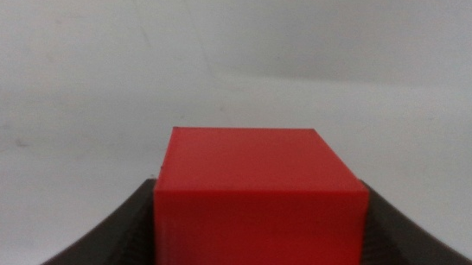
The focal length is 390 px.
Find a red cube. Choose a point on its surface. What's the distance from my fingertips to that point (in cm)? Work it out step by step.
Where the fingertips would meet: at (250, 213), depth ≈ 11.9 cm
Red cube: at (261, 198), depth ≈ 9.8 cm
Ahead = object depth − fingertip depth = 9.8 − 11.9 = -2.1 cm
Right of the fingertips ≈ 0.2 cm
Down from the fingertips ≈ -0.9 cm
Total distance = √(ahead² + right² + down²) = √((-2.1)² + 0.2² + (-0.9)²) = 2.3 cm
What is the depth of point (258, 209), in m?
0.10
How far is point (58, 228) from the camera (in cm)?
22.4
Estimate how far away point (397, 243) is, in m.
0.08
